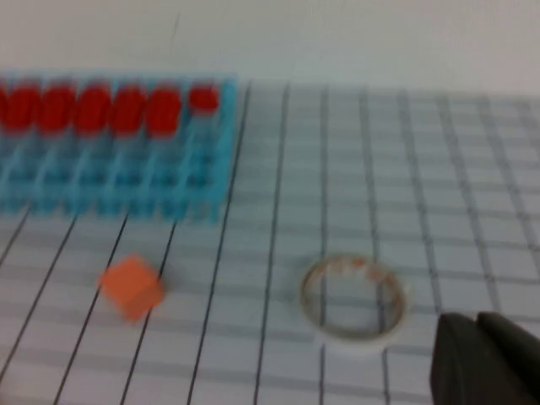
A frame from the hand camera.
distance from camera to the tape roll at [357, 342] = 39.8cm
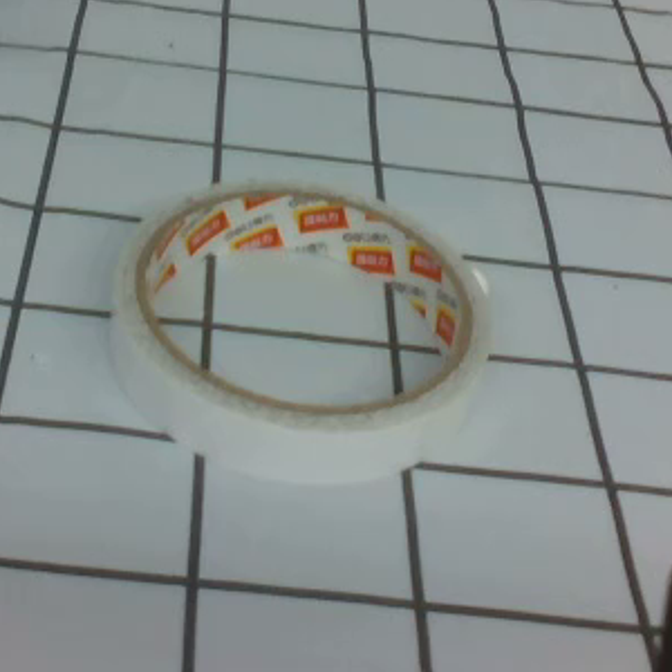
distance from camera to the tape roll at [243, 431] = 30.9cm
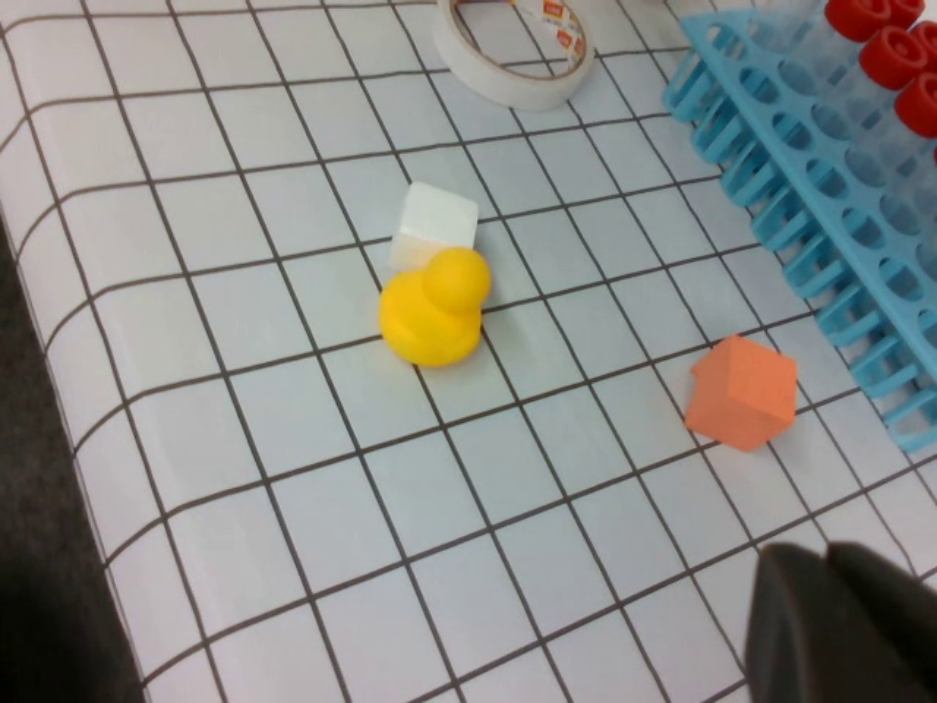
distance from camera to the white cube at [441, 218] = 40.5cm
